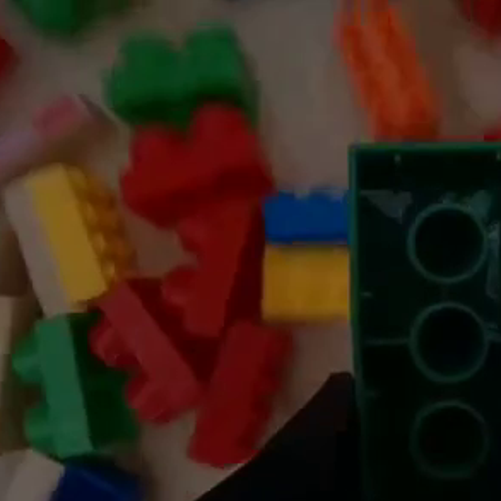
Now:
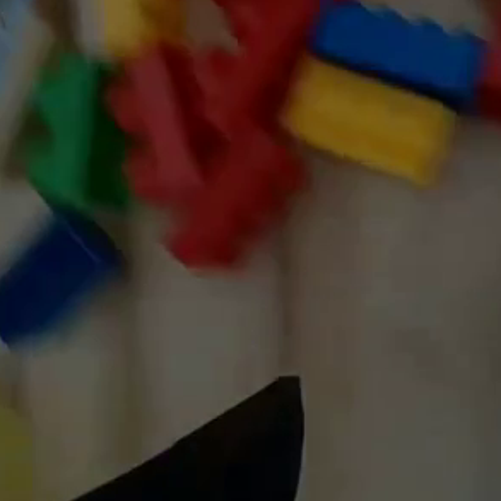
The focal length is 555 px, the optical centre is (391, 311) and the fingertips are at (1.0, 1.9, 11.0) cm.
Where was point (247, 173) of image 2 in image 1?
[251, 360]
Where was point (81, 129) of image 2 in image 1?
[74, 380]
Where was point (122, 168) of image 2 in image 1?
[123, 401]
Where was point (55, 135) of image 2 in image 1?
[47, 395]
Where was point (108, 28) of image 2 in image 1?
[68, 283]
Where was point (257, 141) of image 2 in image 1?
[246, 330]
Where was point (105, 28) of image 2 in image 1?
[64, 284]
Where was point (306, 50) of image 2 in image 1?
[264, 242]
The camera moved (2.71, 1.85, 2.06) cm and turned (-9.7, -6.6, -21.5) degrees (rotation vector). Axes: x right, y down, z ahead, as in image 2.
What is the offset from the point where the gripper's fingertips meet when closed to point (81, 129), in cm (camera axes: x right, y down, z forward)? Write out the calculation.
In image 1: (74, 380)
Lens distortion: small
With the camera's turn undone = (74, 380) rotated by (9.7, 6.6, 21.5) degrees = (164, 183)
Parallax in x = 164 - 81 = 83 px
Pixels from centre = 164 - 391 = -227 px
Depth = (focal length * move right - pixels from centre * move ahead) / parallax = (555 * 2.71 - (-227) * 2.06) / 83 = (1504.05 - (-467.62)) / 83 = 1971.67 / 83 = 23.8 cm
Right of the camera ≈ -13.5 cm
Down from the camera ≈ -7.9 cm
From the fingertips = (right, down, depth) - fingertips = (-13.5, -7.9, 23.8) - (1.0, 1.9, 11.0) = (-14.5, -9.8, 12.8) cm
Between the fingers? no
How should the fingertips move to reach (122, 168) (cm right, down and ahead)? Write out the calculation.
In image 1: (123, 401)
Lens distortion: small
With the camera's turn undone = (123, 401) rotated by (9.7, 6.6, 21.5) degrees = (200, 219)
Parallax in x = 200 - 122 = 78 px
Pixels from centre = 200 - 391 = -191 px
Depth = (focal length * move right - pixels from centre * move ahead) / parallax = (555 * 2.71 - (-191) * 2.06) / 78 = (1504.05 - (-393.46)) / 78 = 1897.51 / 78 = 24.3 cm
Right of the camera ≈ -11.9 cm
Down from the camera ≈ -6.3 cm
From the fingertips = (right, down, depth) - fingertips = (-11.9, -6.3, 24.3) - (1.0, 1.9, 11.0) = (-12.9, -8.2, 13.3) cm
Between the fingers? no
